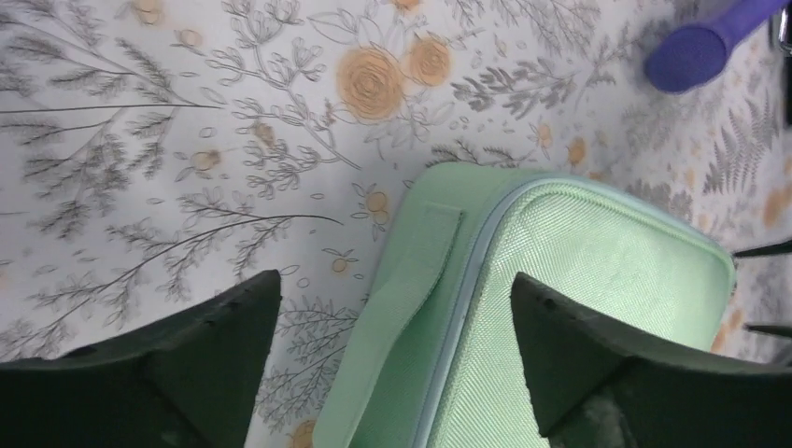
lateral correction for the purple toy microphone: 9 inches to the right.
fingertip plane to the purple toy microphone: 8 inches.
